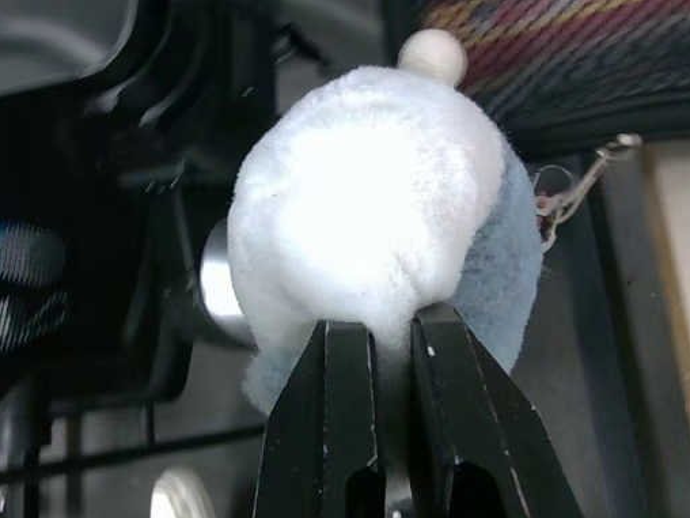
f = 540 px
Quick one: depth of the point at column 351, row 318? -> 83 millimeters
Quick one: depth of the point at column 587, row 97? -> 172 millimeters
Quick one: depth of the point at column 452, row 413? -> 66 millimeters
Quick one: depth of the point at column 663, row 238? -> 186 millimeters
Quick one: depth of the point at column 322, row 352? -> 76 millimeters
